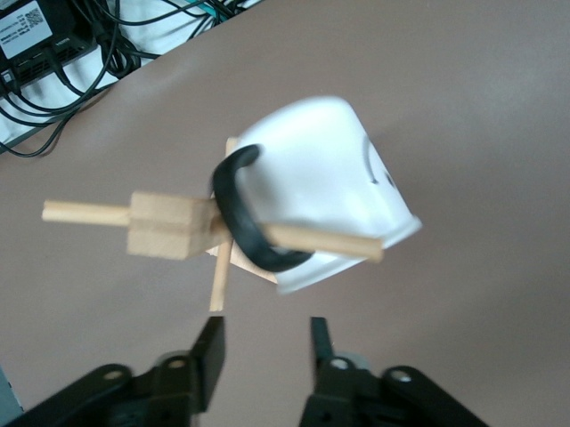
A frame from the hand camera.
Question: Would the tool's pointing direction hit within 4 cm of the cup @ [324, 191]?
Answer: no

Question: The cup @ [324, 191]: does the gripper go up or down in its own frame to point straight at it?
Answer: up

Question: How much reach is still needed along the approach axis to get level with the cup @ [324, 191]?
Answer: about 1.8 cm

